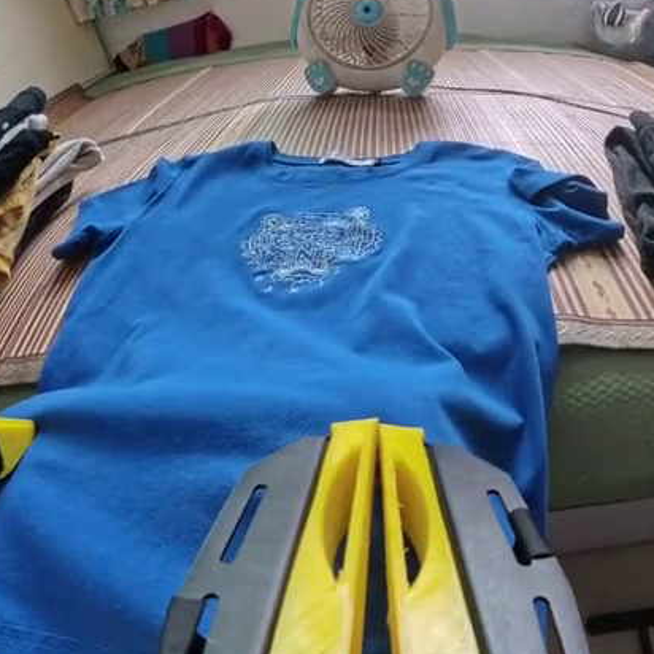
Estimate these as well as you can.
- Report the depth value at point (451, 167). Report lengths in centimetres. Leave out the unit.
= 55.5
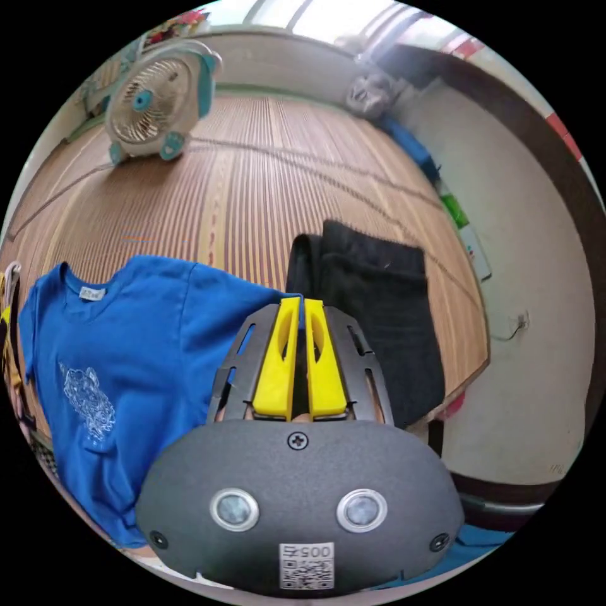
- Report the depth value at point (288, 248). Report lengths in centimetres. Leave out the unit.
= 29.7
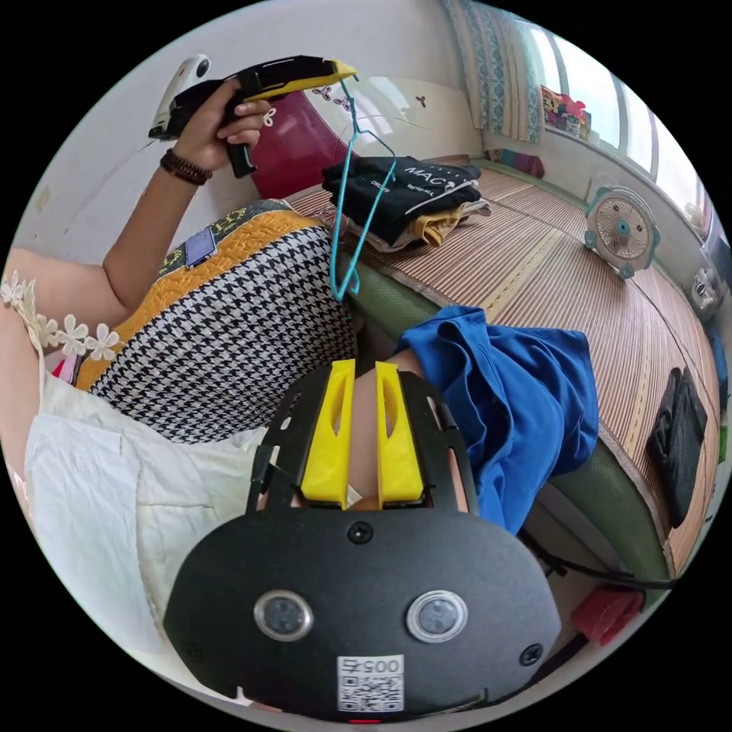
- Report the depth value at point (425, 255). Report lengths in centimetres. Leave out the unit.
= 54.0
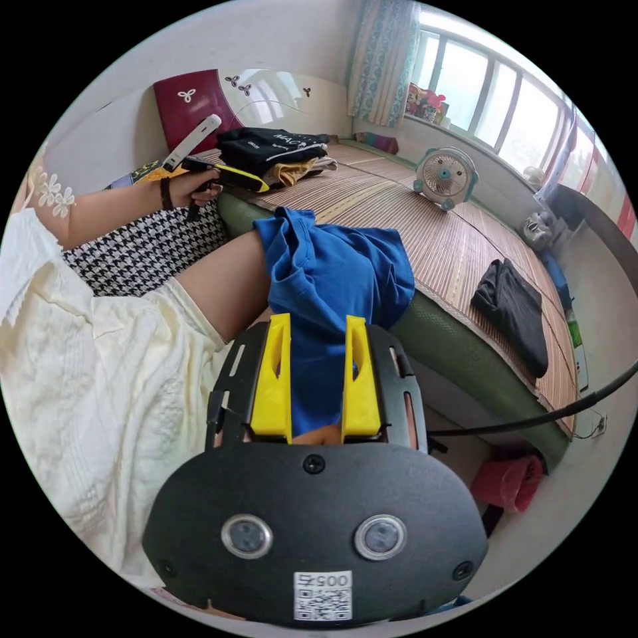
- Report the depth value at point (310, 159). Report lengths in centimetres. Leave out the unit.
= 60.0
